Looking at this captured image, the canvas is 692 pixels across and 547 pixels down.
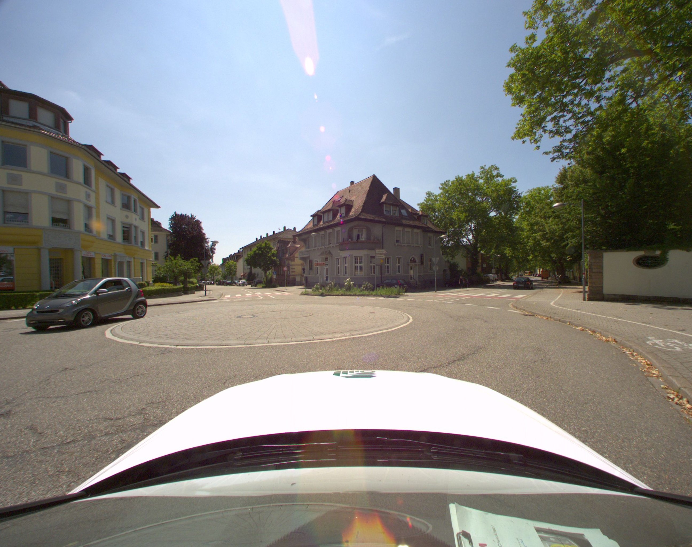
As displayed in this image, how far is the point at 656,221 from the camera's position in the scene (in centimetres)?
1646

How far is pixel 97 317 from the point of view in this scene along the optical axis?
831 centimetres

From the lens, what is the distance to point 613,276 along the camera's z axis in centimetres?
1407

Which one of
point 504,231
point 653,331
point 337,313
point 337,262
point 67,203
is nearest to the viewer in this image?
point 653,331

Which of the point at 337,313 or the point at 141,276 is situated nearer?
the point at 337,313

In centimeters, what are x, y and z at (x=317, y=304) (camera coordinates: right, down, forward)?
(-194, 189, 1518)

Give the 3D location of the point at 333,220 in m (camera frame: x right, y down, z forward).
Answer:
(-2.34, -6.88, 34.96)

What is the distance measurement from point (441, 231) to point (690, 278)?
29.5 meters

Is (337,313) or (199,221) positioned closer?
(337,313)

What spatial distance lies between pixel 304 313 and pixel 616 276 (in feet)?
54.7

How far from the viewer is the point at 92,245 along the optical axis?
68.1ft

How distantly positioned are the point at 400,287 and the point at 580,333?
19.9 metres

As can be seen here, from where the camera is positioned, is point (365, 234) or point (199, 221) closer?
point (365, 234)

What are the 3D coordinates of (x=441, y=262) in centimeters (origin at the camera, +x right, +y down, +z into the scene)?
(1498, -146, 4261)

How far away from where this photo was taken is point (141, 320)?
884 cm

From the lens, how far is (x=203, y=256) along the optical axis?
155 feet

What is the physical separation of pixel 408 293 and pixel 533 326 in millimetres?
18022

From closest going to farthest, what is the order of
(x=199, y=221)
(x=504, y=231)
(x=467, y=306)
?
(x=467, y=306), (x=504, y=231), (x=199, y=221)

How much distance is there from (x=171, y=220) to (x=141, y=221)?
15275 mm

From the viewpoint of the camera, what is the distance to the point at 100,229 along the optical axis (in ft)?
75.0

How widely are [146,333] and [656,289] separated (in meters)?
21.4

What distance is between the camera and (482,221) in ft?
124

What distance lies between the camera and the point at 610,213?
1524 centimetres
